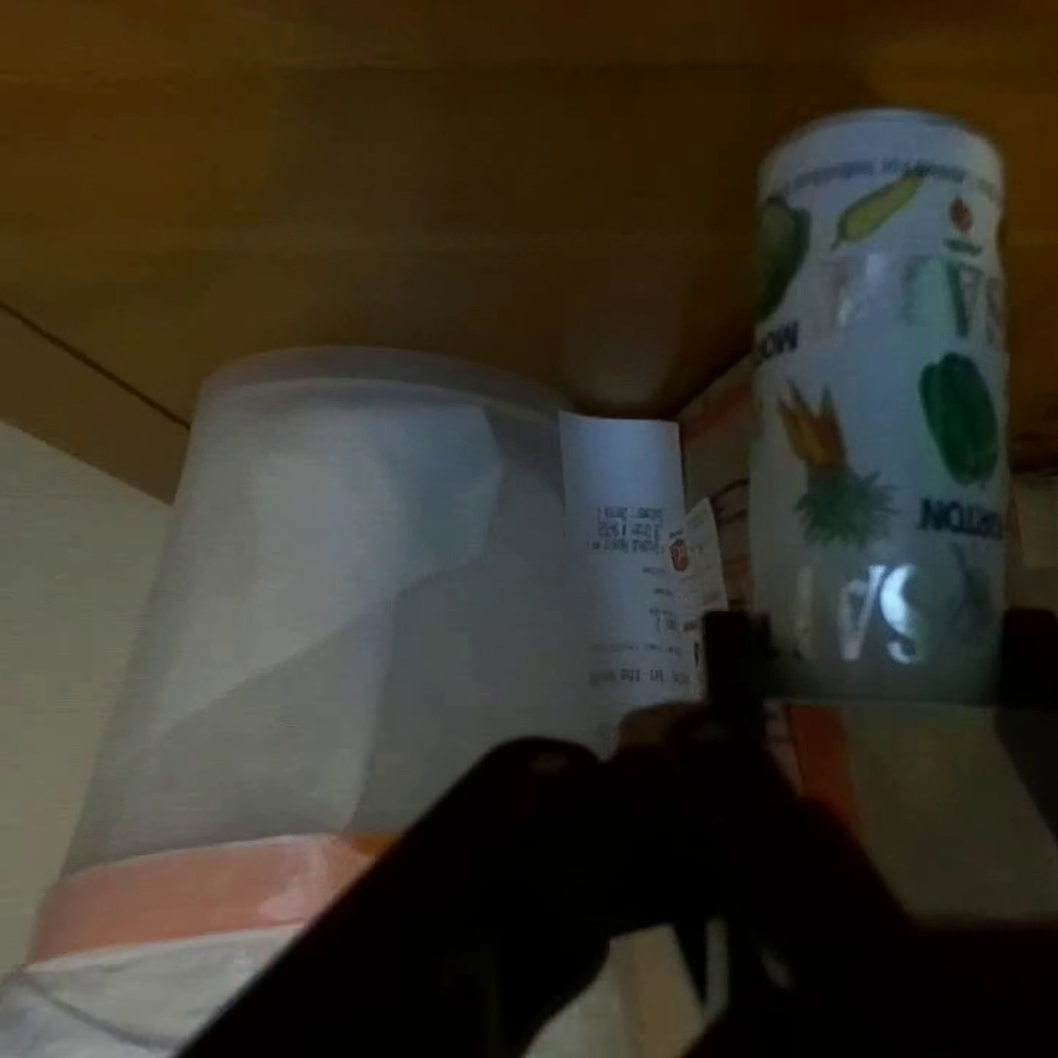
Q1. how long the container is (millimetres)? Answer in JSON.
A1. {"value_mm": 88}

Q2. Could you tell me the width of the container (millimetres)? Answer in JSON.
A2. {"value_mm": 39}

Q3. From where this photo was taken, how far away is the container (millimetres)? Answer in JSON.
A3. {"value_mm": 157}

